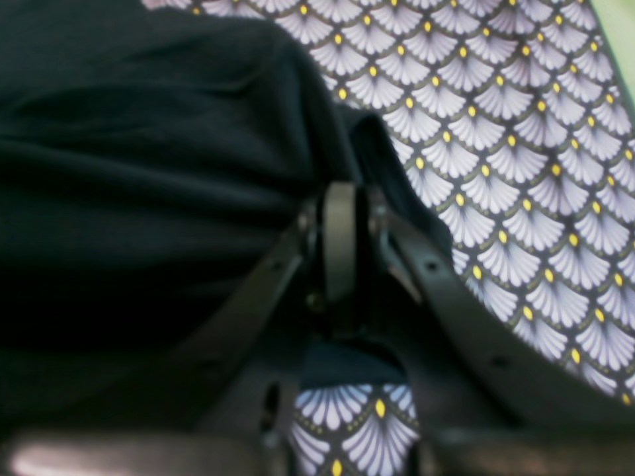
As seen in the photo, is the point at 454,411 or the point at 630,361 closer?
the point at 454,411

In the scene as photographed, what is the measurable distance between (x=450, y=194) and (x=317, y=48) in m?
0.112

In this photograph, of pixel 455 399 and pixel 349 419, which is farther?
pixel 349 419

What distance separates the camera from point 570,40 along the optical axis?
0.233 metres

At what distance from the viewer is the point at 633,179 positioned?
0.197m

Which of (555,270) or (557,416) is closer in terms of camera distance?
(557,416)

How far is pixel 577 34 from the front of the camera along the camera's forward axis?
0.775ft

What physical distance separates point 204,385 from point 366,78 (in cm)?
19.1

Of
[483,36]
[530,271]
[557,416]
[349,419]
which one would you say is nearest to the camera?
[557,416]

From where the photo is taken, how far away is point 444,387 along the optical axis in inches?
2.54

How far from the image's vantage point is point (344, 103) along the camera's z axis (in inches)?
7.69

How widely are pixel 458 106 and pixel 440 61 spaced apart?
34mm

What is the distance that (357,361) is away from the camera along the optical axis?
0.455 feet

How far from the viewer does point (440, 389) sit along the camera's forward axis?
67 millimetres

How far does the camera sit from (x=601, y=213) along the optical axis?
0.605 feet

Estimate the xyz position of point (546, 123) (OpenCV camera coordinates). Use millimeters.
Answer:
(138, -69, 205)

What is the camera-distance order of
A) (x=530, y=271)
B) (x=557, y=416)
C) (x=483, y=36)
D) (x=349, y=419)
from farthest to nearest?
1. (x=483, y=36)
2. (x=530, y=271)
3. (x=349, y=419)
4. (x=557, y=416)

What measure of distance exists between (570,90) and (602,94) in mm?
24

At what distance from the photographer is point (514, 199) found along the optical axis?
0.605ft

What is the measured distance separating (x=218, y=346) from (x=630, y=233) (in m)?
0.225

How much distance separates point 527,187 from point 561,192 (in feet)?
0.067

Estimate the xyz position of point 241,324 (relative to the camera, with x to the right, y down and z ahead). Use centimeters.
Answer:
(-1.4, 1.6, 6.8)

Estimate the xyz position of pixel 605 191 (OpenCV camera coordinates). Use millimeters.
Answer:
(165, -27, 190)
